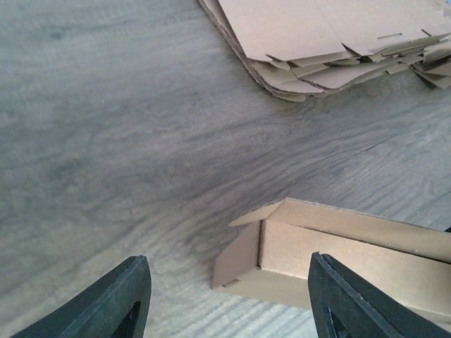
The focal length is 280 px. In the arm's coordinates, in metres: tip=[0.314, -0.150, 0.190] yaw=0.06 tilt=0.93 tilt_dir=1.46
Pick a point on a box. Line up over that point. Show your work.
Box: pixel (403, 258)
Spot straight below the gripper: (186, 298)
Error right in the image ≈ 0.121 m
Error up in the image ≈ 0.017 m
Image right, in the arm's axes = (cos(yaw), sin(yaw)) = (cos(0.06), sin(0.06)) = (0.998, 0.060)
Image up, in the arm's axes = (-sin(yaw), cos(yaw)) = (-0.060, 0.998)
Move = error right × image right + error up × image up = 0.121 × (0.998, 0.060) + 0.017 × (-0.060, 0.998) = (0.120, 0.024) m
Goal = tip + move = (0.314, -0.150) + (0.120, 0.024) = (0.434, -0.126) m
Length of the move = √(0.120² + 0.024²) = 0.122 m
Lined up before the move (within 0.02 m)? 0.122 ≥ 0.02, so no
